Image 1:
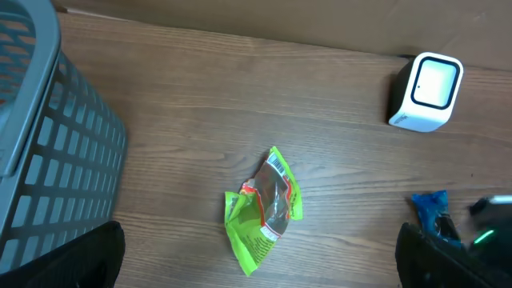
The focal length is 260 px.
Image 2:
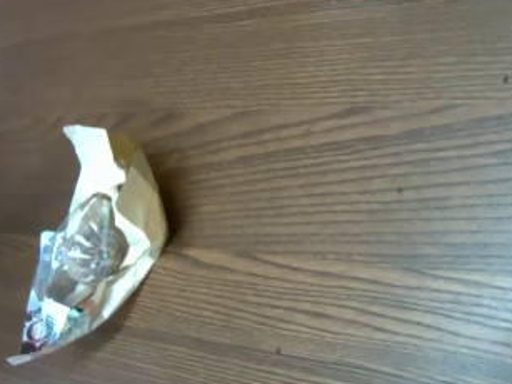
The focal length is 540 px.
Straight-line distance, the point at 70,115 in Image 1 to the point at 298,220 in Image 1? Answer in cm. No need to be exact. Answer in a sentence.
It's about 37 cm.
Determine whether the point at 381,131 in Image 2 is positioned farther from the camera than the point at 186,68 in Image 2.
No.
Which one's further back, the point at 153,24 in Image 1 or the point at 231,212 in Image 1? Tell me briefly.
Farther: the point at 153,24 in Image 1
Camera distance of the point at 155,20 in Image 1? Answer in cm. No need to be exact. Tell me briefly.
54 cm, roughly.
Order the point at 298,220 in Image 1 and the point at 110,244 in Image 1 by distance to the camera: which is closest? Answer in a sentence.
The point at 110,244 in Image 1 is closer to the camera.
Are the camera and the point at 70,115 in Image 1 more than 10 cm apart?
Yes.
